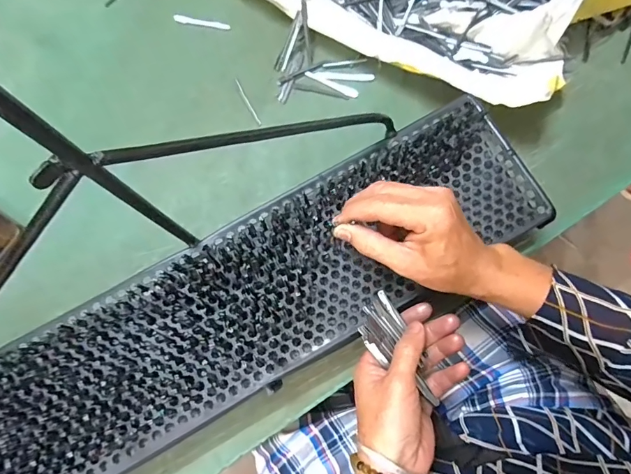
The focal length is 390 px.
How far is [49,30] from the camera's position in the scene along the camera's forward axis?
1.690 feet

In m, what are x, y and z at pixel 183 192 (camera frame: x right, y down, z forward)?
(-0.143, -0.047, 0.450)

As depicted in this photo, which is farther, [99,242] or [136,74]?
[136,74]

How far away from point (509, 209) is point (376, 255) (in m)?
0.150

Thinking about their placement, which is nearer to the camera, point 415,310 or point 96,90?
point 415,310

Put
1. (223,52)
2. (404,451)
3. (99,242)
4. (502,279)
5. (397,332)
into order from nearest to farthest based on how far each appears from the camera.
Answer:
(404,451) → (502,279) → (397,332) → (99,242) → (223,52)

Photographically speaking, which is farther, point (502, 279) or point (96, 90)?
point (96, 90)

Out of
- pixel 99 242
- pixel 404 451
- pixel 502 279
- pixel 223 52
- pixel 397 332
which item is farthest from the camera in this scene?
pixel 223 52

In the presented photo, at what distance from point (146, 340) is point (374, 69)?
0.382 meters

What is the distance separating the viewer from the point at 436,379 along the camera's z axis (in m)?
0.308

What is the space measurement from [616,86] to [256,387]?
20.11 inches

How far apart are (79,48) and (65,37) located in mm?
22

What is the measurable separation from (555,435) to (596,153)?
0.305 meters

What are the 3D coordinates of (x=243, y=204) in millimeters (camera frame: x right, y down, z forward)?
(-77, -35, 446)

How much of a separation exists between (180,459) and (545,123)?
1.741 feet

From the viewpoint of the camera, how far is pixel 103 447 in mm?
322

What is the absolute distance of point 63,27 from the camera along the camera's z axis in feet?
1.701

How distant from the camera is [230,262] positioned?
35.8 centimetres

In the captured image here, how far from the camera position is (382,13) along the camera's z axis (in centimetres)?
47.1

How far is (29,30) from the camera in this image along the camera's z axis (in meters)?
0.514

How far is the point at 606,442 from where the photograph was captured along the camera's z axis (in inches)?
12.40

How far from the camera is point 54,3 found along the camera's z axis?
52.9cm

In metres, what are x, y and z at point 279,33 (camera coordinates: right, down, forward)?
(-0.040, -0.239, 0.493)
